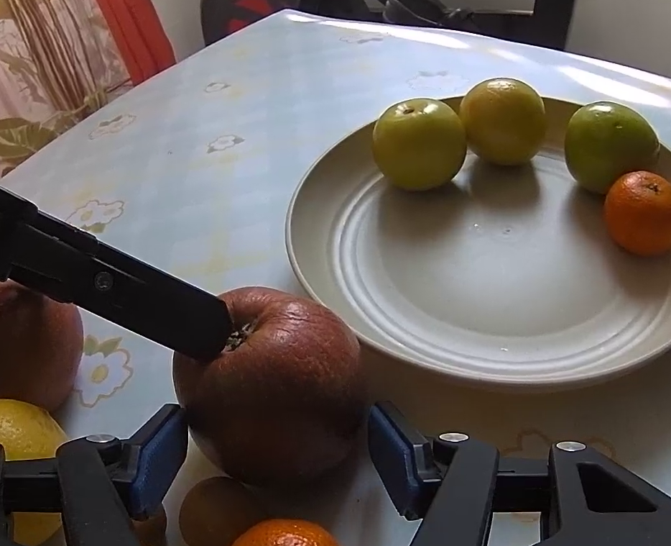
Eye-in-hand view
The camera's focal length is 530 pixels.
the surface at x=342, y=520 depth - 0.164 m.
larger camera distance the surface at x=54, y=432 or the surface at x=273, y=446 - The surface at x=54, y=432.
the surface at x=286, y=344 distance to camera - 0.133 m.
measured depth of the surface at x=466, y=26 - 0.653 m.
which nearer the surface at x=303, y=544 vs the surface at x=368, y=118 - The surface at x=303, y=544.
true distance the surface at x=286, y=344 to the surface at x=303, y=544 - 0.055 m.
